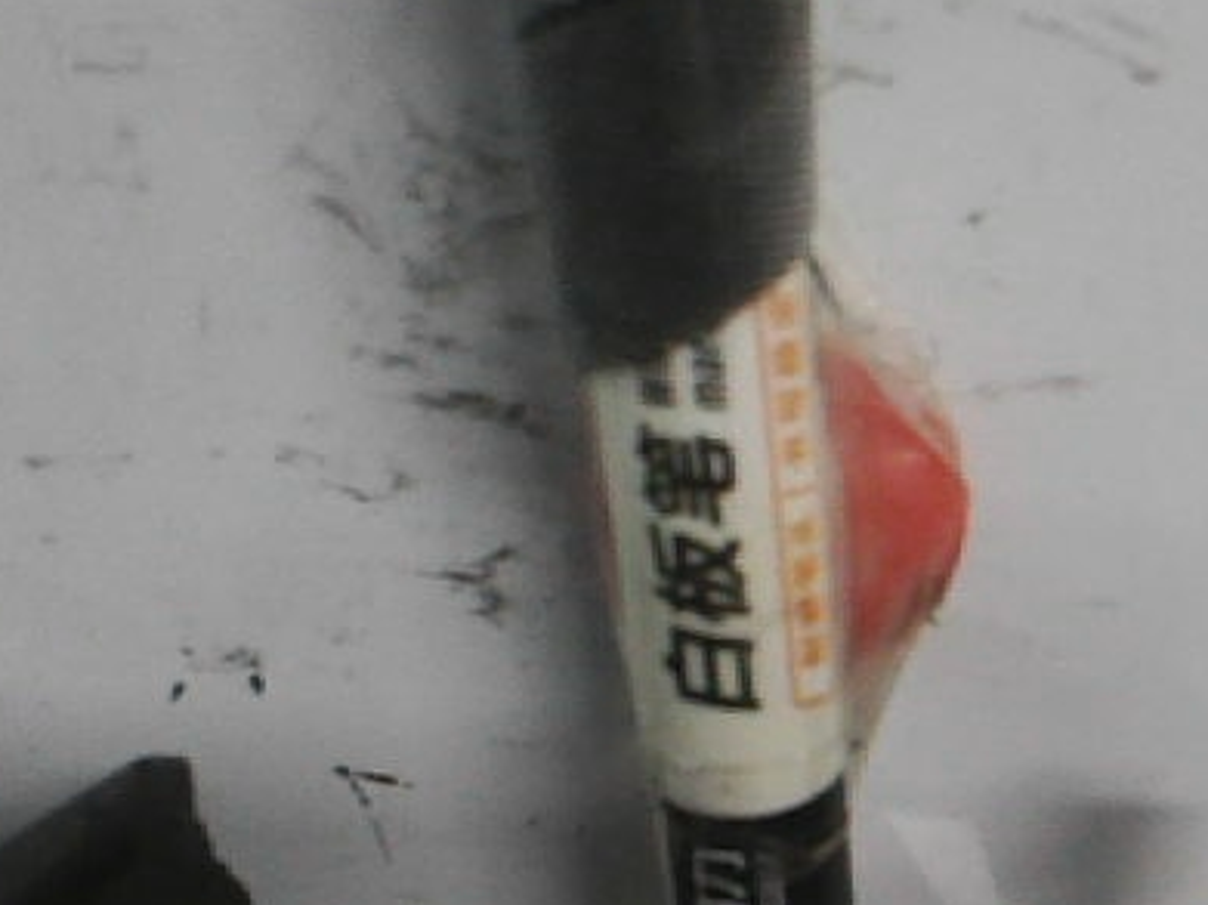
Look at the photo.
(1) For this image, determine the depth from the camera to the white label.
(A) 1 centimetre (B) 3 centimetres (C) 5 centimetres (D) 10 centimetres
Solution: (D) 10 centimetres
